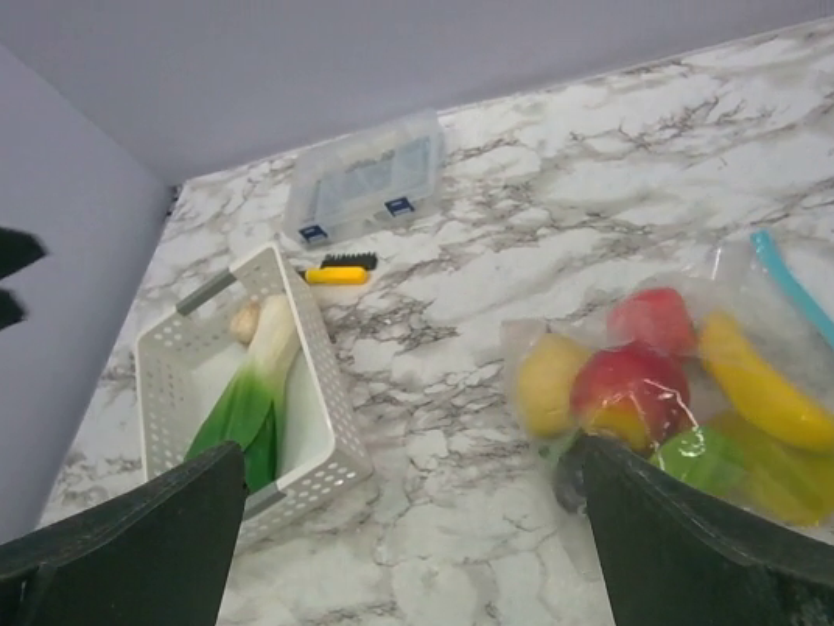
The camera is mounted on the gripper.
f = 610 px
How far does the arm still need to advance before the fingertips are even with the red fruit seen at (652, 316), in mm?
about 245 millimetres
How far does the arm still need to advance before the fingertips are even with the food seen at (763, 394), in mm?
about 157 millimetres
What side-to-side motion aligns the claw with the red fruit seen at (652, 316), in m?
0.170 metres right
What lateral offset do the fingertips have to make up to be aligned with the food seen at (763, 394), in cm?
21.6 centimetres right
